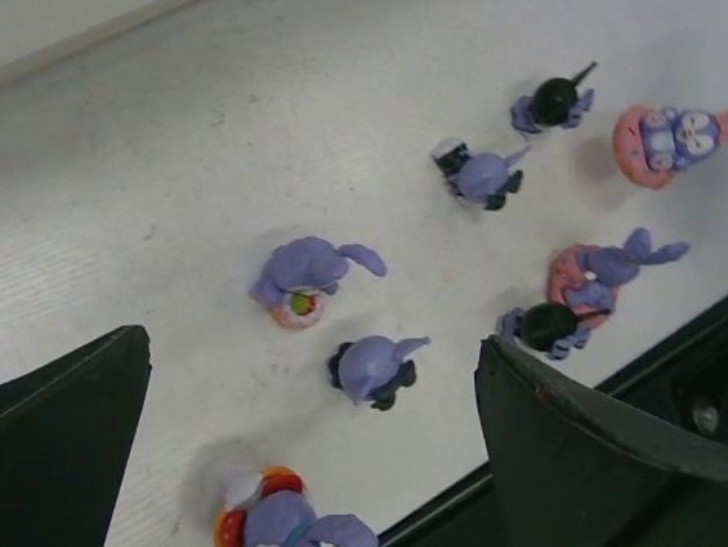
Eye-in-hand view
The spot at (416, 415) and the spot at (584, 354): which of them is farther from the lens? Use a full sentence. Checking the spot at (416, 415) against the spot at (584, 354), the farther from the camera turns out to be the spot at (584, 354).
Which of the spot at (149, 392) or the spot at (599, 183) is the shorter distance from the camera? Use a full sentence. From the camera's viewpoint, the closer of the spot at (149, 392) and the spot at (599, 183) is the spot at (149, 392).
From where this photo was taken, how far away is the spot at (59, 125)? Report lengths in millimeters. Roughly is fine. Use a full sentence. From the viewpoint of this photo, the spot at (59, 125) is 303mm away.
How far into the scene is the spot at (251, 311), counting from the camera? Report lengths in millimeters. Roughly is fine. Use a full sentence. Measured from the camera, the spot at (251, 311) is 341mm away.
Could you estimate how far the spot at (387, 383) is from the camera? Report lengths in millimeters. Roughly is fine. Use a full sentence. In this image, the depth of the spot at (387, 383) is roughly 319mm.
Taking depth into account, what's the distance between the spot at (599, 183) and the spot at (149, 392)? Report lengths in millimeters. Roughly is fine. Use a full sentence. The vector from the spot at (599, 183) to the spot at (149, 392) has a length of 377mm.
